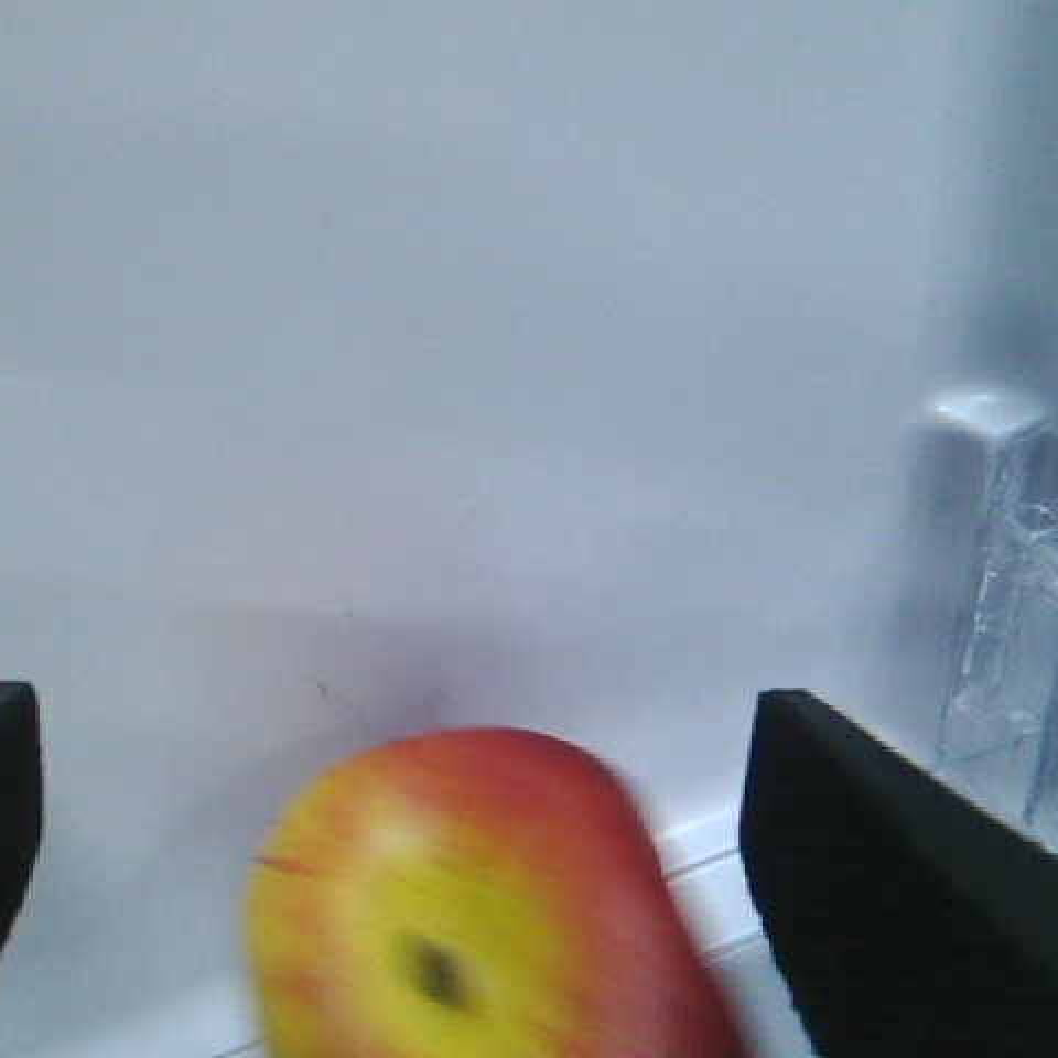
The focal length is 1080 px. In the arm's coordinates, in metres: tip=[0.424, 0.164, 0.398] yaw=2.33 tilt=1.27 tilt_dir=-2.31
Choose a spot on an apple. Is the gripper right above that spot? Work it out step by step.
Apple: pixel (461, 898)
Going straight down, the gripper lands at: (496, 1003)
Offset right in the image ≈ -0.003 m
Offset up in the image ≈ 0.013 m
Image right, in the arm's axes = (cos(yaw), sin(yaw)) = (cos(2.33), sin(2.33)) = (-0.688, 0.725)
Image up, in the arm's axes = (-sin(yaw), cos(yaw)) = (-0.725, -0.688)
Move = offset right · image right + offset up · image up = -0.003 · (-0.688, 0.725) + 0.013 · (-0.725, -0.688) = (-0.007, -0.011) m
New position = tip + move = (0.424, 0.164) + (-0.007, -0.011) = (0.417, 0.153) m
Distance to move = √((-0.007)² + (-0.011)²) = 0.013 m
Lined up (within 0.02 m)? 0.013 < 0.02, so yes
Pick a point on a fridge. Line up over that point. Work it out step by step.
Fridge: pixel (289, 384)
Going straight down, the gripper lands at: (496, 1003)
Offset right in the image ≈ -0.019 m
Offset up in the image ≈ 0.076 m
Image right, in the arm's axes = (cos(yaw), sin(yaw)) = (cos(2.33), sin(2.33)) = (-0.688, 0.725)
Image up, in the arm's axes = (-sin(yaw), cos(yaw)) = (-0.725, -0.688)
Move = offset right · image right + offset up · image up = -0.019 · (-0.688, 0.725) + 0.076 · (-0.725, -0.688) = (-0.042, -0.066) m
New position = tip + move = (0.424, 0.164) + (-0.042, -0.066) = (0.382, 0.098) m
Distance to move = √((-0.042)² + (-0.066)²) = 0.078 m
Lined up already (within 0.02 m)? 0.078 ≥ 0.02, so no
